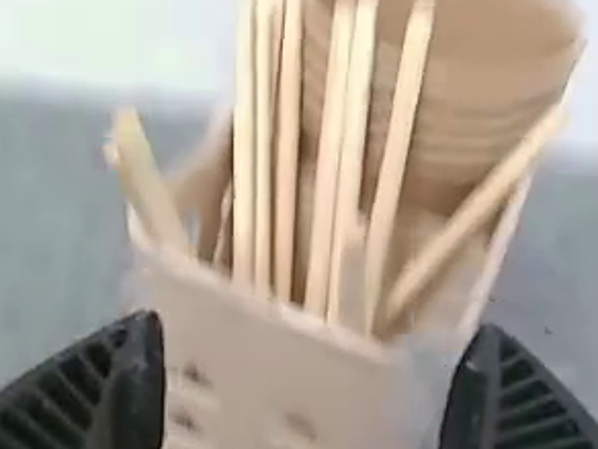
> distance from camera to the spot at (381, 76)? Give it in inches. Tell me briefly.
The depth is 8.7 inches.
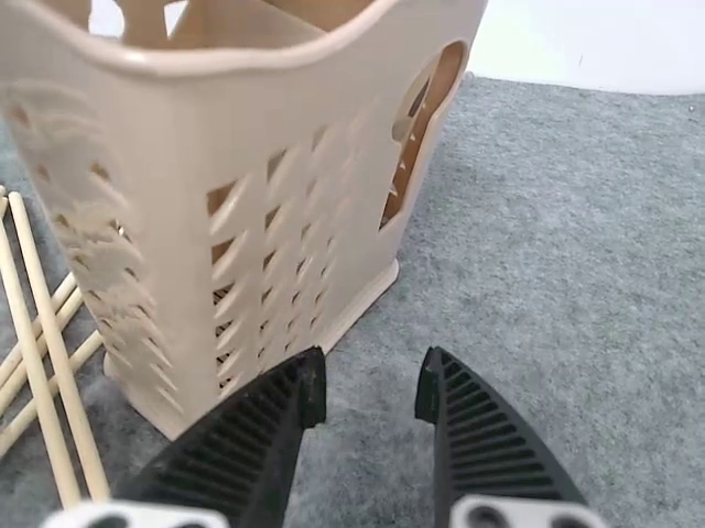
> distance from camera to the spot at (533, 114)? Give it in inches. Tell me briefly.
The depth is 16.7 inches.
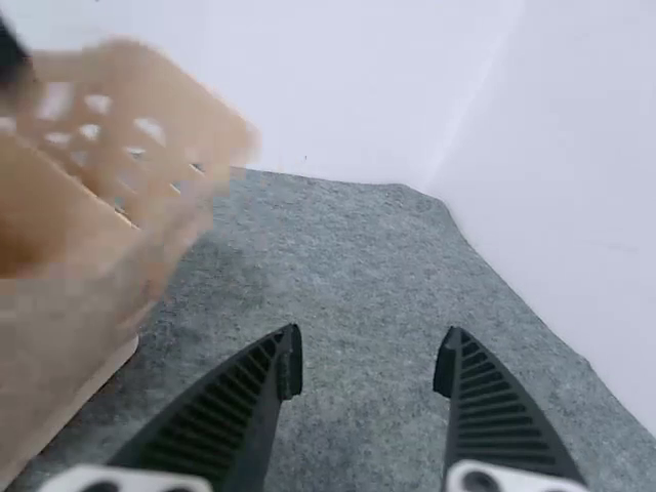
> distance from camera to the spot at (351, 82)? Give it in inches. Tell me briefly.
The depth is 19.9 inches.
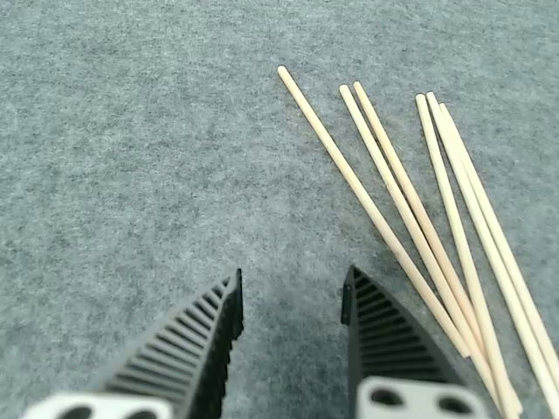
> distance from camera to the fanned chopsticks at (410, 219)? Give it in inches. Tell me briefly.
The depth is 8.1 inches.
